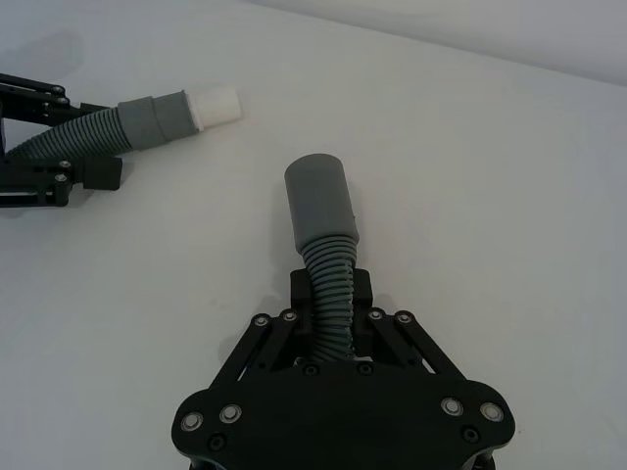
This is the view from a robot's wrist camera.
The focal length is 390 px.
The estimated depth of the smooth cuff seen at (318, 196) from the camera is 16.6 centimeters.
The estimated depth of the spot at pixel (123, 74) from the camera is 23.1 centimeters.
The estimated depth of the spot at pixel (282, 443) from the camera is 9.2 centimeters.
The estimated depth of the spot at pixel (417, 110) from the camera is 20.5 centimeters.
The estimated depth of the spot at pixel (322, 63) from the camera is 22.5 centimeters.
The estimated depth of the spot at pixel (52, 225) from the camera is 18.2 centimeters.
